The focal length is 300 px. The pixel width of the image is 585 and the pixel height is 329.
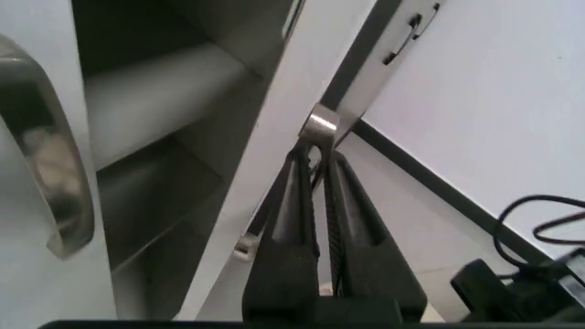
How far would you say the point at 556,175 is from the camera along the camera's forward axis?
36.75 inches
